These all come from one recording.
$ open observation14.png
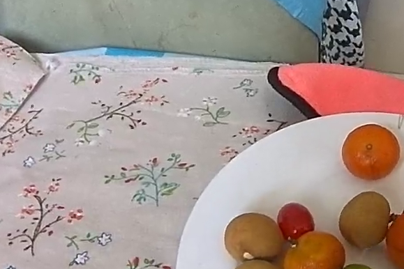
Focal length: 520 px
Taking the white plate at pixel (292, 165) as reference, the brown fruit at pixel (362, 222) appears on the right side in the photo.
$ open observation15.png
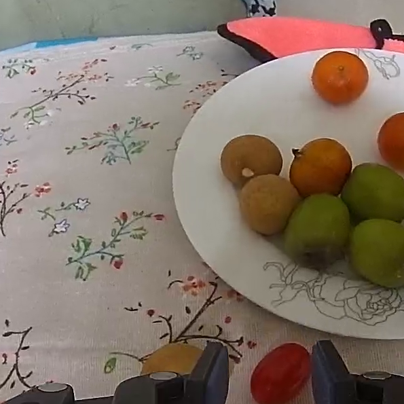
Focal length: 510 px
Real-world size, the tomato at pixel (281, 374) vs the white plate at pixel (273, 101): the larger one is the white plate.
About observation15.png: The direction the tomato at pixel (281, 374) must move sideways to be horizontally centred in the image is left.
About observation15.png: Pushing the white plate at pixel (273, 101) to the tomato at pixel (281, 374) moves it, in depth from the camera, closer
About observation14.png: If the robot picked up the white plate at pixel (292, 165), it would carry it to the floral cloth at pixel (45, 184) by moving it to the left in the frame.
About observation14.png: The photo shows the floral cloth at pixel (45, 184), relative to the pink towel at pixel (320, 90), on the left.
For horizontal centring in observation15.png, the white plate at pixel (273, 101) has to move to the left.
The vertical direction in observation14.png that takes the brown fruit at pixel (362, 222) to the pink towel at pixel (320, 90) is up.
